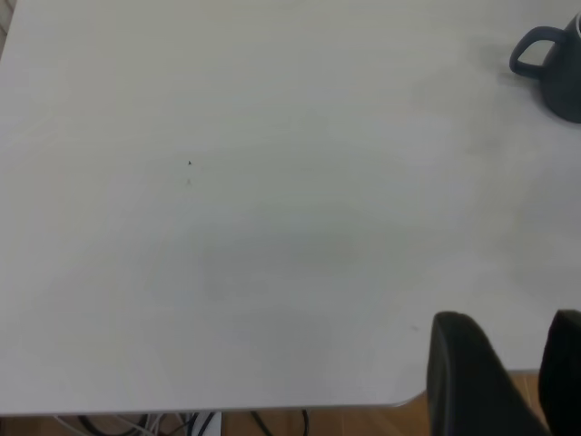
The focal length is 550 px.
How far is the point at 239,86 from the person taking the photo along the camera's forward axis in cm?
59.7

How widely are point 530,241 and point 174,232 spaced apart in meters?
0.328

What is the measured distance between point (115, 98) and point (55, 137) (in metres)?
0.073

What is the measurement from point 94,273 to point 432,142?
0.348 meters

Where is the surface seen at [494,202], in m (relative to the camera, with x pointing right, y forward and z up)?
(0.186, 0.527, 0.021)

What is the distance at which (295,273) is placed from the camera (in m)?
0.504

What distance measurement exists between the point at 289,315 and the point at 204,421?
3.672ft

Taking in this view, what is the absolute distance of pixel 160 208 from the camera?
537 millimetres

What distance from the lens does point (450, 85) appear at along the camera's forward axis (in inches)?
23.10

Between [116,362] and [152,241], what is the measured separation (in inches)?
4.48

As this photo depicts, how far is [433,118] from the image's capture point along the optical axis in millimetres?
571

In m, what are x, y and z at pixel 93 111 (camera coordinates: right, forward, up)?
(-0.213, 0.589, 0.119)

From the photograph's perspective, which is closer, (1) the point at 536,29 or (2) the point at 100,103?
(1) the point at 536,29

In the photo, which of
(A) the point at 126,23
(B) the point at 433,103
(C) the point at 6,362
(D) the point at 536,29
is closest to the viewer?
(C) the point at 6,362

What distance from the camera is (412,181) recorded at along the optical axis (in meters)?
0.540

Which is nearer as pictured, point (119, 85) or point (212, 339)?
point (212, 339)

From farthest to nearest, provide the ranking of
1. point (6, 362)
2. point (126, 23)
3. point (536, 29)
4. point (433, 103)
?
point (126, 23) > point (433, 103) > point (536, 29) > point (6, 362)

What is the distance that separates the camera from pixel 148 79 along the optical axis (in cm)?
60.5

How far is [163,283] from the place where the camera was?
0.504 m

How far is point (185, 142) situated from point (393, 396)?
31.6 cm

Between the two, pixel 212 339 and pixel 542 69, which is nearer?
pixel 212 339

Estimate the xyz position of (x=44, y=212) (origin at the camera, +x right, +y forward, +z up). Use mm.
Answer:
(-242, 540, 12)

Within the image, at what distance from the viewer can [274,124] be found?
574mm
